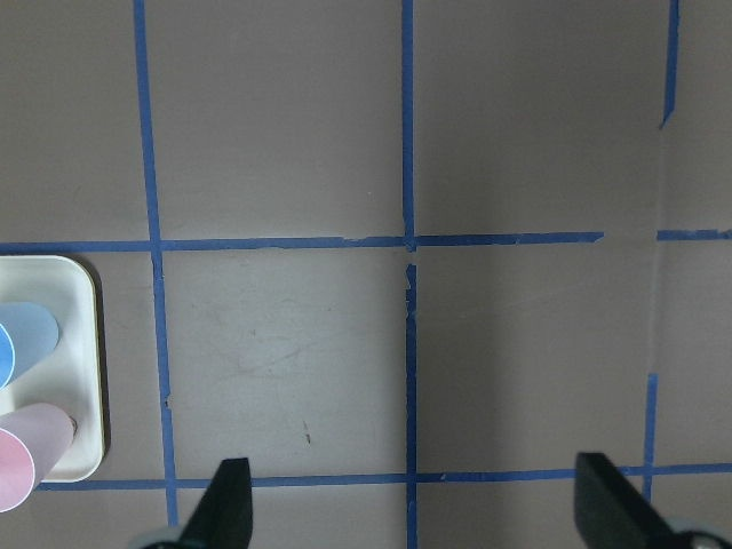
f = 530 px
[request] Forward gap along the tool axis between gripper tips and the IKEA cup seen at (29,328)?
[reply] Something like 11.6 in.
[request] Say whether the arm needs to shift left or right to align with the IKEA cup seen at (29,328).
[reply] It's left for the IKEA cup seen at (29,328).
